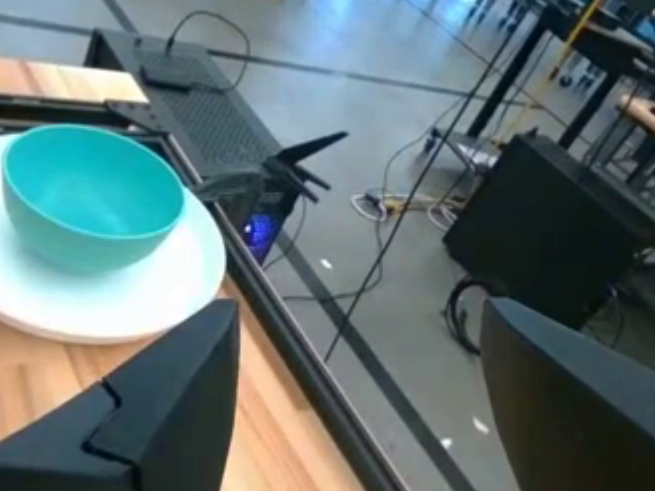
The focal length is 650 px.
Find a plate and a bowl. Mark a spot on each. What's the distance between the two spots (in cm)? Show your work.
Plate: pixel (111, 307), depth ~ 52.3 cm
Bowl: pixel (95, 195), depth ~ 60.1 cm
Difference in the image plane ~ 10.0 cm
Depth difference = 60.1 - 52.3 = 7.8 cm
Distance = sqrt(difference in the image plane**2 + depth difference**2) = sqrt(10.0**2 + 7.8**2) = 12.7 cm
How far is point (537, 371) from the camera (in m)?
0.09
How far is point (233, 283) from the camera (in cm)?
63.7
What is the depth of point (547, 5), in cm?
280.3
